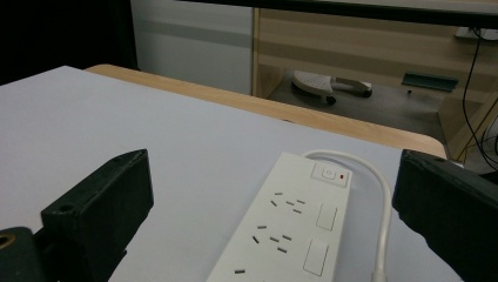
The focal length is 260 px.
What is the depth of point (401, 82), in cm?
127.1
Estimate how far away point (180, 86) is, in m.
0.570
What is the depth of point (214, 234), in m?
0.245
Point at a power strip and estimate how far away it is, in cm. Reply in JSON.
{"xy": [282, 247], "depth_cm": 20.8}
